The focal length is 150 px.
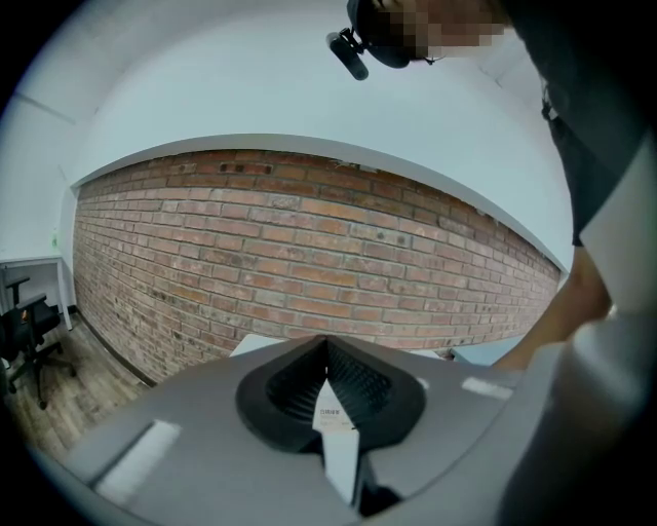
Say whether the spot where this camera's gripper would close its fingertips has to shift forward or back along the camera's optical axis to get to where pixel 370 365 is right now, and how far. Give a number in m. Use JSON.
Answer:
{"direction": "back", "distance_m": 0.047}

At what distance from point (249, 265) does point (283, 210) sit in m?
0.23

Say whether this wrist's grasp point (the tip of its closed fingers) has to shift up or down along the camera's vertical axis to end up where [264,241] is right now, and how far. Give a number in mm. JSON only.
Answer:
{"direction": "up", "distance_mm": 124}

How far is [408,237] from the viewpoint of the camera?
0.53 metres

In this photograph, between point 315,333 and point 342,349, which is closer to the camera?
point 342,349

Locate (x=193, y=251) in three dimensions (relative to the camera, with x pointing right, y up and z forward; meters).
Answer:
(-0.522, 0.044, 0.491)

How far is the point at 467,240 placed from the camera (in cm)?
55.2

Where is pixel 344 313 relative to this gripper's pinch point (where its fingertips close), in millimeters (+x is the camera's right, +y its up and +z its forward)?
(51, -132, 431)

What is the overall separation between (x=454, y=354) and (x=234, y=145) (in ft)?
4.13

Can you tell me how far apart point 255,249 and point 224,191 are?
25.4 centimetres

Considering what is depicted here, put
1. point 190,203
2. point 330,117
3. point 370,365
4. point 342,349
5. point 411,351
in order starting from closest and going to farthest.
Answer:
point 370,365, point 342,349, point 330,117, point 190,203, point 411,351

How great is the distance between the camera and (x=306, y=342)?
9.1 centimetres

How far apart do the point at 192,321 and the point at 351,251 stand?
2.345 ft

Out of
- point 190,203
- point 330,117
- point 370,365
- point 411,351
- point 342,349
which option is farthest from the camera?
point 411,351

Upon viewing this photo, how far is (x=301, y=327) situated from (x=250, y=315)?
0.19 metres

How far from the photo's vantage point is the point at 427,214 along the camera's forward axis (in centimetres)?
53.1

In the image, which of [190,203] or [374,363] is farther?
[190,203]

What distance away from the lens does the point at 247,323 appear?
0.53 metres

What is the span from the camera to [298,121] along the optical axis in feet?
1.13

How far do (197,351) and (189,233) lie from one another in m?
0.52

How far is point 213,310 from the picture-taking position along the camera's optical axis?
514 mm

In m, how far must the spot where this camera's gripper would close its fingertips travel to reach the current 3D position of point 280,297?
0.46

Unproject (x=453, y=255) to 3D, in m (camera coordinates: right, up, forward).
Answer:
(0.528, 0.030, 0.552)

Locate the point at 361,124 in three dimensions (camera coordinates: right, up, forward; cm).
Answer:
(9.7, 39.7, 35.5)

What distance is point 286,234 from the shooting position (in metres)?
0.51

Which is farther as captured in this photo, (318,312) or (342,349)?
(318,312)

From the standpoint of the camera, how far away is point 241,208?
0.49 meters
